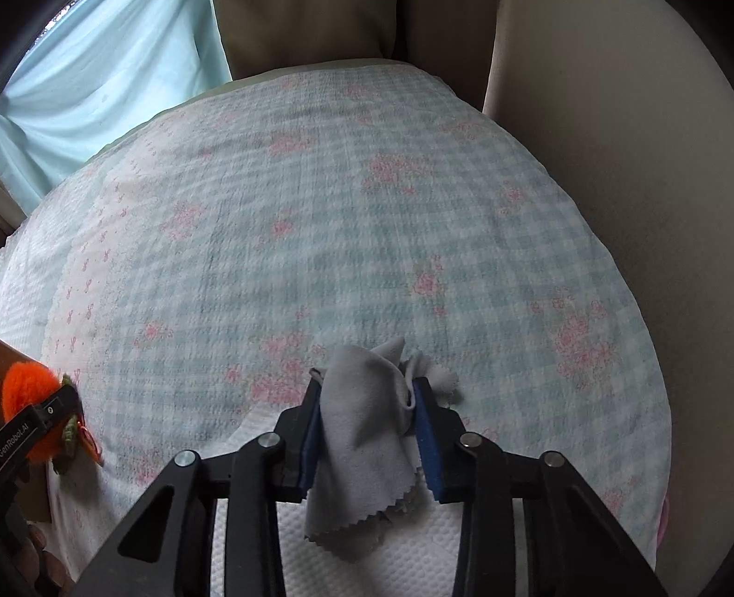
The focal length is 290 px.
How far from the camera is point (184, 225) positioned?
0.19 meters

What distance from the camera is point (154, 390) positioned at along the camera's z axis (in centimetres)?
12.5

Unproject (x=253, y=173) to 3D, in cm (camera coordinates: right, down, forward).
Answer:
(-9.4, -10.6, 20.8)

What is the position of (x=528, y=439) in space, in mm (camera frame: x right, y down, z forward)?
(74, 63, 103)

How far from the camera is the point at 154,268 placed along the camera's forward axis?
0.555 ft

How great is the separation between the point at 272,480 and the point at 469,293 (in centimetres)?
12.2

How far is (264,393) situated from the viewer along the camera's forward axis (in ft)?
0.40

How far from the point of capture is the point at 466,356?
125 millimetres

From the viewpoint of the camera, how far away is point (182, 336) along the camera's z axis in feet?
0.46

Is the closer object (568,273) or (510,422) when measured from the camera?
(510,422)

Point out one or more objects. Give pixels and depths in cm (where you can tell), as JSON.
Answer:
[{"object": "pompom", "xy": [28, 400]}, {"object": "light blue curtain", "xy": [111, 80]}, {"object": "grey cleaning cloth", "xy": [361, 433], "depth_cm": 8.9}]

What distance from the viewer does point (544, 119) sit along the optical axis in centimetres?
32.5

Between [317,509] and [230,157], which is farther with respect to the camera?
[230,157]

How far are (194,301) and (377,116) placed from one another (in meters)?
0.23

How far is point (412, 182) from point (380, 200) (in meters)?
0.03

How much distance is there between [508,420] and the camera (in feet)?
0.36

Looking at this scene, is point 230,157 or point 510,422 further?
point 230,157

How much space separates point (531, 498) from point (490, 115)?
2.126 ft
